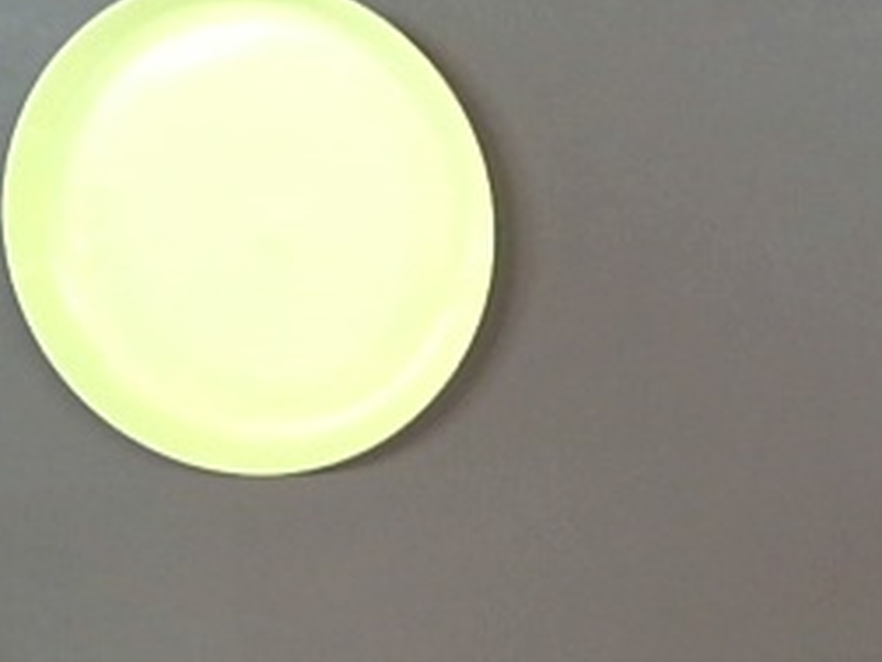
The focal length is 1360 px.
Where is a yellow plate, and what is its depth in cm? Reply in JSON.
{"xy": [250, 204], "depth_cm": 51.8}
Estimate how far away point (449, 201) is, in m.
0.51
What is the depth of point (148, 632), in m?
0.56
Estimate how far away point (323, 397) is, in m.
0.54
